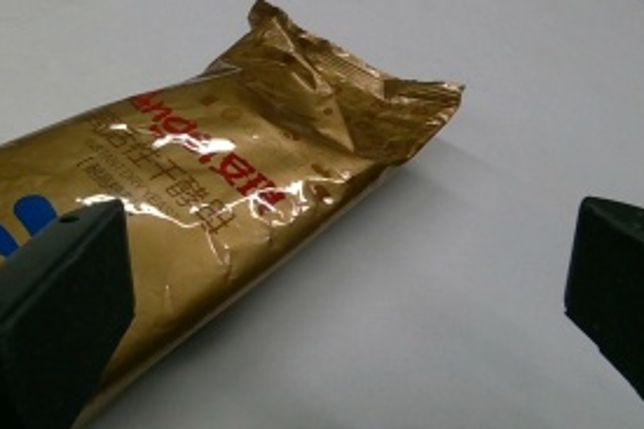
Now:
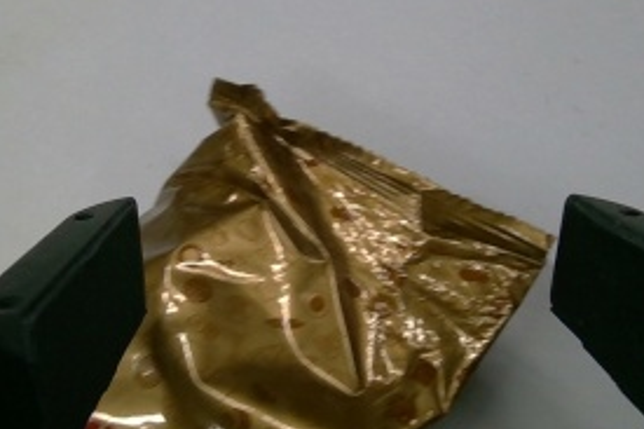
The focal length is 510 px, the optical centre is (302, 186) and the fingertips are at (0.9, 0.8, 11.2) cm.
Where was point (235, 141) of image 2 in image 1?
[272, 30]
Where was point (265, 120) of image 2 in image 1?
[290, 26]
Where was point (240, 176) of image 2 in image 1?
[275, 52]
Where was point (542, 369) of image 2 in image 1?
[438, 182]
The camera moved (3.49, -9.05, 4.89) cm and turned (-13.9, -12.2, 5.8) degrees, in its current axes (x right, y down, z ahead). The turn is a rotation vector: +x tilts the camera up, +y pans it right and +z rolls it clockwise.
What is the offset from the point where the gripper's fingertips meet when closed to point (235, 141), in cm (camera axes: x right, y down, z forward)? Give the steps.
In image 1: (272, 30)
Lens distortion: small
Without the rotation = (272, 30) rotated by (13.9, 12.2, -5.8) degrees = (360, -123)
Disparity in y = -123 - 141 = -264 px
Pixels from centre = -123 - 186 = -309 px
Depth = (focal length * move down - pixels from centre * move ahead) / disparity = (510 * (-9.05) - (-309) * 4.89) / (-264) = (-4615.5 - (-1511.01)) / (-264) = -3104.49 / (-264) = 11.8 cm
Right of the camera = (x - centre x) * depth / focal length = (235 - 302) * 11.8 / 510 = -1.6 cm
Down from the camera = (y - centre y) * depth / focal length = (141 - 186) * 11.8 / 510 = -1.0 cm
From the fingertips = (right, down, depth) - fingertips = (-1.6, -1.0, 11.8) - (0.9, 0.8, 11.2) = (-2.5, -1.8, 0.6) cm
Between the fingers? maybe
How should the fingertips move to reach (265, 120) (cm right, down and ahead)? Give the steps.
In image 1: (290, 26)
Lens distortion: small
Without the rotation = (290, 26) rotated by (13.9, 12.2, -5.8) degrees = (380, -132)
Disparity in y = -132 - 120 = -252 px
Pixels from centre = -132 - 186 = -318 px
Depth = (focal length * move down - pixels from centre * move ahead) / disparity = (510 * (-9.05) - (-318) * 4.89) / (-252) = (-4615.5 - (-1555.02)) / (-252) = -3060.48 / (-252) = 12.1 cm
Right of the camera = (x - centre x) * depth / focal length = (265 - 302) * 12.1 / 510 = -0.9 cm
Down from the camera = (y - centre y) * depth / focal length = (120 - 186) * 12.1 / 510 = -1.6 cm
From the fingertips = (right, down, depth) - fingertips = (-0.9, -1.6, 12.1) - (0.9, 0.8, 11.2) = (-1.8, -2.4, 0.9) cm
Between the fingers? no
